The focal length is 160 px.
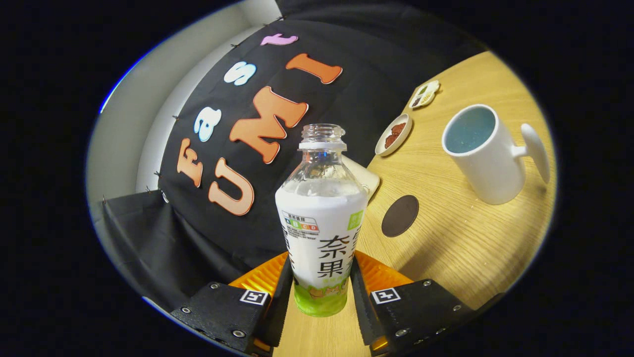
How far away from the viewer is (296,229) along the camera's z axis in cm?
8.8

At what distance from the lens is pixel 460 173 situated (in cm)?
18.2

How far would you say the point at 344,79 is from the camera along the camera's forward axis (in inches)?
24.08

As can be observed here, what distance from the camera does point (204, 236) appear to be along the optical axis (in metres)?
0.792

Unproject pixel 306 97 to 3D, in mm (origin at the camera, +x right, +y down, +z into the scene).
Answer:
(-70, -460, 640)

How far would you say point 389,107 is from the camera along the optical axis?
0.628m

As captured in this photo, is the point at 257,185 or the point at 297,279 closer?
the point at 297,279

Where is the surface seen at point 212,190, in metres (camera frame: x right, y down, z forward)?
(-0.613, 0.035, 0.767)

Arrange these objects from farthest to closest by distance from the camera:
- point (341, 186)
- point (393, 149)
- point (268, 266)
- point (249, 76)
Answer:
1. point (249, 76)
2. point (393, 149)
3. point (268, 266)
4. point (341, 186)

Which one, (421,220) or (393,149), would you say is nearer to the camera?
(421,220)

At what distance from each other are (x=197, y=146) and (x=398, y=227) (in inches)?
41.41

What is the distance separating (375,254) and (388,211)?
0.107 meters

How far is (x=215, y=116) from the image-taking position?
68.5cm

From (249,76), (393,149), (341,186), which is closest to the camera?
(341,186)

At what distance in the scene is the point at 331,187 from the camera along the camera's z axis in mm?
86

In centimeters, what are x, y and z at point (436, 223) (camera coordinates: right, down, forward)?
(16.1, 6.2, 18.0)

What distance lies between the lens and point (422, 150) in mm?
330

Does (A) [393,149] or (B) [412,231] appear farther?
(A) [393,149]

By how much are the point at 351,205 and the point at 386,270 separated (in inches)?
2.79

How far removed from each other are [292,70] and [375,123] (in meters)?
0.521

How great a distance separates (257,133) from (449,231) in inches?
30.91

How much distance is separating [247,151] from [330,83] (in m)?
0.545

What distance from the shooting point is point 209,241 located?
0.784m
